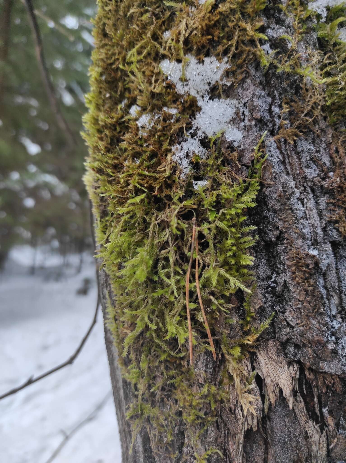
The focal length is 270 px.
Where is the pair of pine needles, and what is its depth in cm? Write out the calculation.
Position in the image: (198, 288)
Edges: (192, 218), (192, 363)
Size in pixels = 363 - 218 = 145 px
Actual size ≈ 4.8 cm
Depth = focal length · actual size / size in pixels = 270 · 4.8 / 145 = 8.9 cm
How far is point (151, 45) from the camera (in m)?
0.10
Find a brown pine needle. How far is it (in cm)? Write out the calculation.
Position in the image: (188, 295)
Edges: (190, 364), (195, 217)
Size in pixels = √((195 - 190)² + (364 - 217)²) = 147 px
Actual size ≈ 4.9 cm
Depth = focal length · actual size / size in pixels = 270 · 4.9 / 147 = 9.0 cm
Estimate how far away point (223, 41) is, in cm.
9.6
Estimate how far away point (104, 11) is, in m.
0.11
